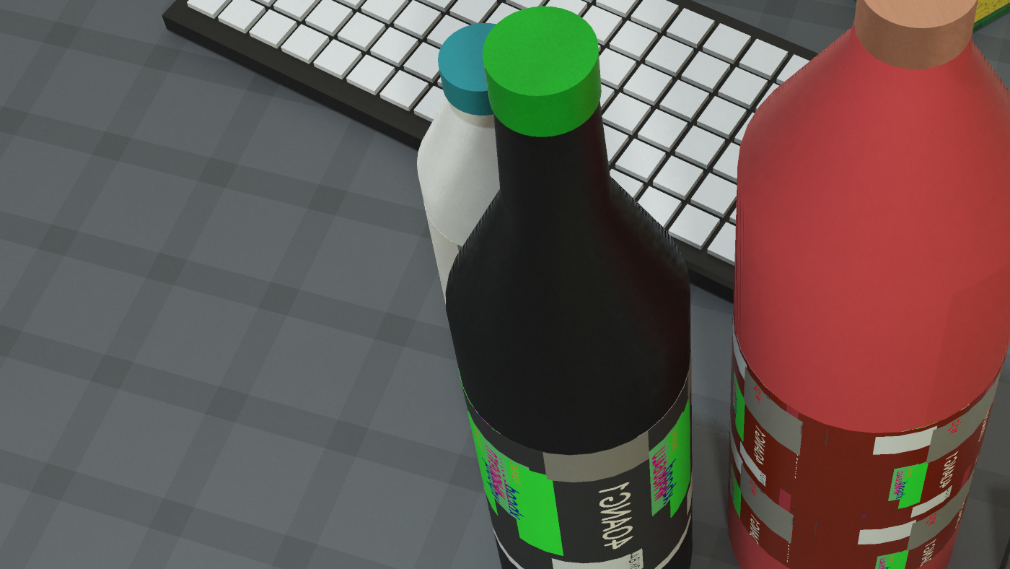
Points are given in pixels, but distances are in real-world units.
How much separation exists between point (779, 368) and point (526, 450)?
0.085 metres

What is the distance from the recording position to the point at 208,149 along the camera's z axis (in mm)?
852

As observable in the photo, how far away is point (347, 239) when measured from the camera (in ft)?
2.682

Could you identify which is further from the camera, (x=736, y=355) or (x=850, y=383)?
(x=736, y=355)

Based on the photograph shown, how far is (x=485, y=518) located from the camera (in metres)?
0.737

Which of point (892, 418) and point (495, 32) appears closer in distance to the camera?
point (495, 32)

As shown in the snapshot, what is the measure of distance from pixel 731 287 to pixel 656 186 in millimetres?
60

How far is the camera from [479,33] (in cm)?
63.0

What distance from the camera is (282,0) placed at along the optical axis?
87.6 centimetres

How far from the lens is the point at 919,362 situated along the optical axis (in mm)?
534

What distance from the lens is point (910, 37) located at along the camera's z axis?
1.504 ft

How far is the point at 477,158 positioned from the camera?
64.2 centimetres

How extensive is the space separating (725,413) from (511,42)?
0.312 metres

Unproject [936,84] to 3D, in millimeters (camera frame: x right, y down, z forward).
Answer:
(111, -51, 473)

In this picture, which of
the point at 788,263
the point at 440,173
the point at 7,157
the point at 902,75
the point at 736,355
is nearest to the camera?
the point at 902,75

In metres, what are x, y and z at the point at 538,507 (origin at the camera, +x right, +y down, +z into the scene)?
(0.011, 0.075, 0.618)

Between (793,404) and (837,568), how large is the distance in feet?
0.352
